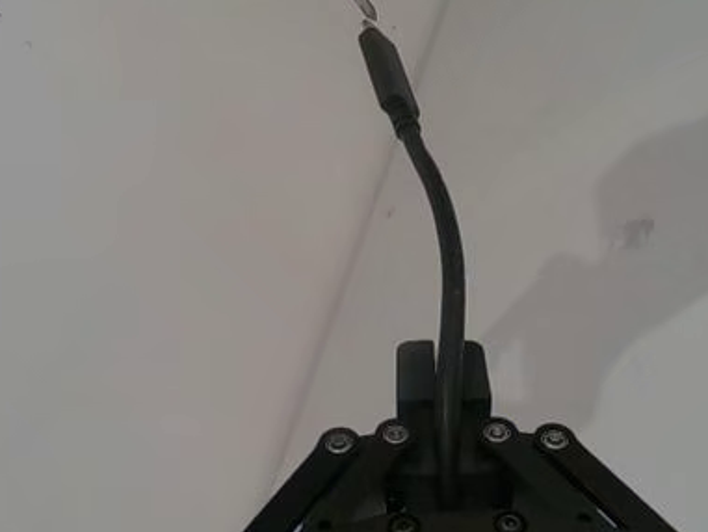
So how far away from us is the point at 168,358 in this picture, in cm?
approx. 55.8 cm
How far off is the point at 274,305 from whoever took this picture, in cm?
approx. 63.4 cm
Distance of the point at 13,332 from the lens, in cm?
approx. 49.6 cm
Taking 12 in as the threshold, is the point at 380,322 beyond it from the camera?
yes
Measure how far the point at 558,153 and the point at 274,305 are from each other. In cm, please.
approx. 26.8 cm
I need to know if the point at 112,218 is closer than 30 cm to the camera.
no
